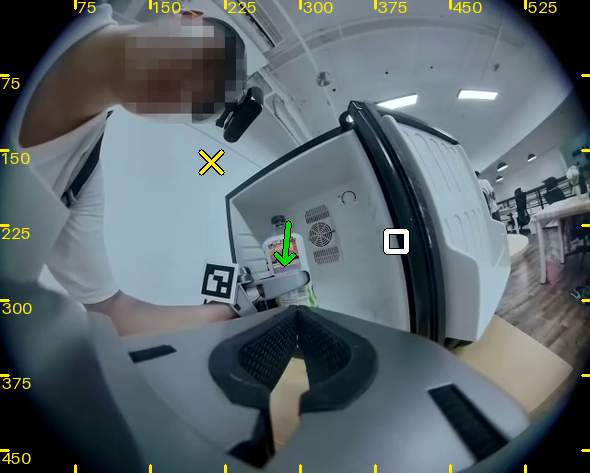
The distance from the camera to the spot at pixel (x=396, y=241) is 18.9 cm.
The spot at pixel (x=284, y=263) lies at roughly 24.3 cm from the camera.
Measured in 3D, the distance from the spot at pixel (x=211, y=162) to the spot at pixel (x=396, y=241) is 130.0 cm.
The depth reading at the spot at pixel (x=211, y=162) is 95.7 cm.
